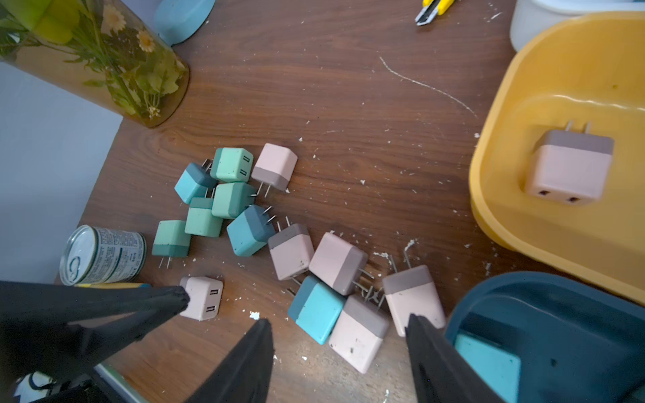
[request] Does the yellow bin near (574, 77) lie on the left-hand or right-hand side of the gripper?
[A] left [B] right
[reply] B
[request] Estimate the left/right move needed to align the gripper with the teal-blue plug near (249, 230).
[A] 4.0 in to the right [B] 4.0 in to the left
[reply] B
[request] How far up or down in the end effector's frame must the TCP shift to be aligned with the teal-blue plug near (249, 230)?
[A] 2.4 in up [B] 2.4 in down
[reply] B
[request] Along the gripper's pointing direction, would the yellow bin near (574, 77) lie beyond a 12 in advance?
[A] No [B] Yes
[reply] A
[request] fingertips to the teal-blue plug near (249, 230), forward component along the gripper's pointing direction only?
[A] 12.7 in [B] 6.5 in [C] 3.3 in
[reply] B
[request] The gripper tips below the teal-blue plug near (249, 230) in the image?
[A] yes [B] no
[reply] A
